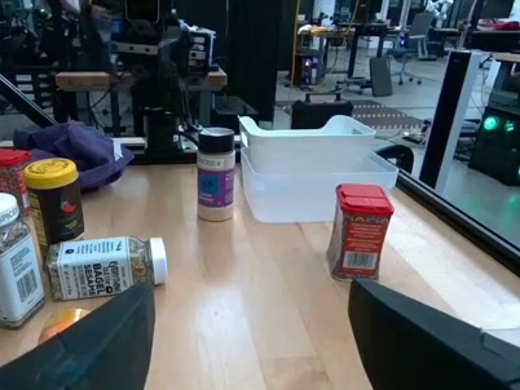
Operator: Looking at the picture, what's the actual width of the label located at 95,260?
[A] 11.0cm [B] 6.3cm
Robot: [B]
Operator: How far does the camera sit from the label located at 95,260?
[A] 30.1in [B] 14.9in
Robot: [B]
